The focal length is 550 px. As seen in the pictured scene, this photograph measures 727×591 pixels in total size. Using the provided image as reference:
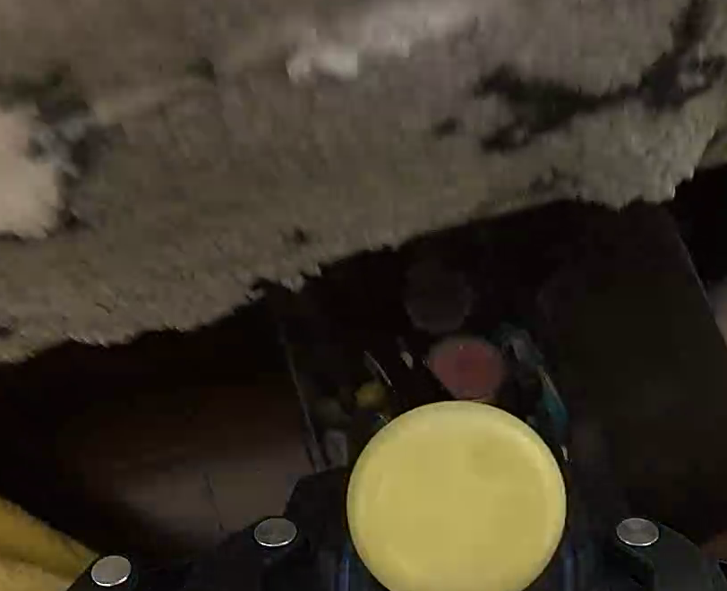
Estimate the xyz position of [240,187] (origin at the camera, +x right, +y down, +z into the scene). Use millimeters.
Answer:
(-32, -27, 136)

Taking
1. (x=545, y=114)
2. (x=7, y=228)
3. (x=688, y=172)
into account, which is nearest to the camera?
(x=7, y=228)

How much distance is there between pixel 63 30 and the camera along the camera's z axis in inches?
3.11

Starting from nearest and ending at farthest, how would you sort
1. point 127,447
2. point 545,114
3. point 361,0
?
1. point 361,0
2. point 545,114
3. point 127,447

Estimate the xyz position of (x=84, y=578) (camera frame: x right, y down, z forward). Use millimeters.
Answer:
(-45, 43, 69)

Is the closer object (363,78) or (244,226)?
(363,78)

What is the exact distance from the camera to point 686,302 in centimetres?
24.6

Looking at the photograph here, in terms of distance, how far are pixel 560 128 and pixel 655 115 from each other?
0.032 m

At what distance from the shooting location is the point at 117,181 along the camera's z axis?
0.117 meters

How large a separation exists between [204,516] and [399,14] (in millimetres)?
425

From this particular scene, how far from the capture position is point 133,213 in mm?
129

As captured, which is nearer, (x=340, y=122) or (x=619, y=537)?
(x=619, y=537)

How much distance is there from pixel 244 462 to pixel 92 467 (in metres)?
0.140

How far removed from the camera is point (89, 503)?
41.0cm

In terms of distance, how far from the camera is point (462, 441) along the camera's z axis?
71mm

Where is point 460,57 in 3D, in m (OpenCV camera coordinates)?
(0.021, -0.055, 0.117)

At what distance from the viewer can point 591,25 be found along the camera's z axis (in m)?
0.115

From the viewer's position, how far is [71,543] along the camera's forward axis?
31.5 cm

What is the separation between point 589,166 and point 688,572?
0.141 metres

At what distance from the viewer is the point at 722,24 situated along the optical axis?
0.119 meters

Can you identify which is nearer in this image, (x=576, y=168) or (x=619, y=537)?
(x=619, y=537)

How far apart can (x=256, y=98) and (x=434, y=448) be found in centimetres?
8.0

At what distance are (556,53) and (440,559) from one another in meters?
0.117
